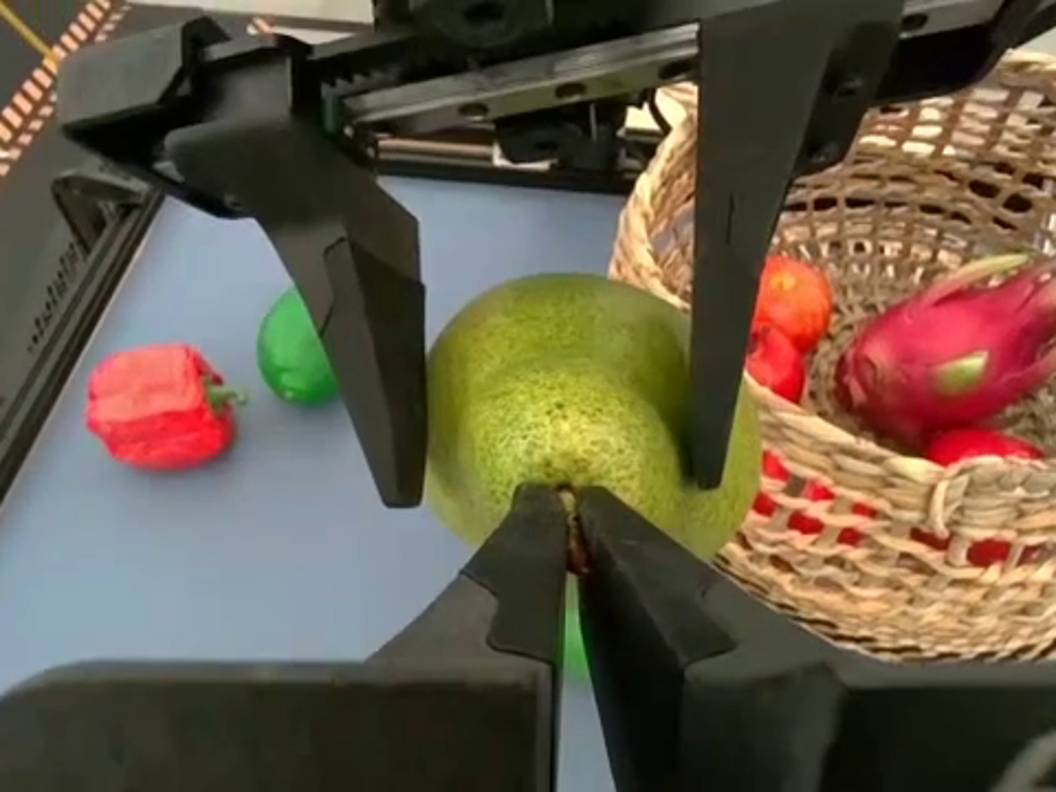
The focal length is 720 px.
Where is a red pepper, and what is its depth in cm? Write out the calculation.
Pixel: (159, 408)
Edges: (159, 344), (159, 467)
Span in pixels = 467 - 344 = 123 px
Real span ~ 7.6 cm
Distance from the camera = focal length * real span / span in pixels = 720 * 7.6 / 123 = 44.5 cm
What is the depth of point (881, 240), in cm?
54.5
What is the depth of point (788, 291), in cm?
45.8
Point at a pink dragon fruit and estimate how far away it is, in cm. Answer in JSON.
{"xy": [942, 350], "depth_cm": 39.7}
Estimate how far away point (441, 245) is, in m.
0.586
